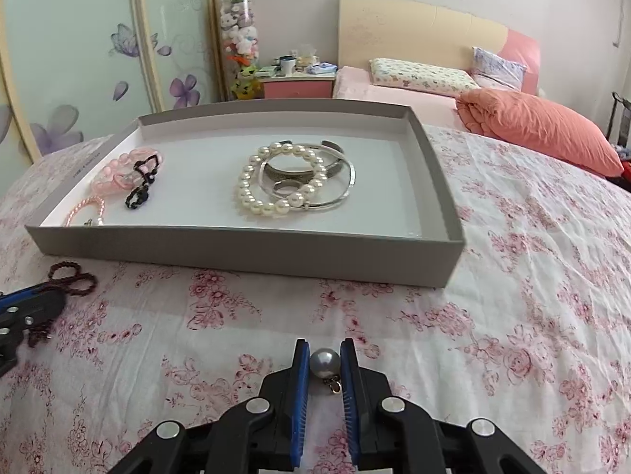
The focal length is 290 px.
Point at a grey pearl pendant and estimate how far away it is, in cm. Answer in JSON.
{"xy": [324, 362], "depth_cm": 11.5}
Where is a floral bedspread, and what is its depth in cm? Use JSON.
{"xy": [567, 330], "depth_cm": 13.0}
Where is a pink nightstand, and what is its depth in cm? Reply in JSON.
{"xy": [300, 85], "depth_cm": 153.7}
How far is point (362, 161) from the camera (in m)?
0.23
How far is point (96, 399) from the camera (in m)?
0.11
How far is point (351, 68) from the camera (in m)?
1.57
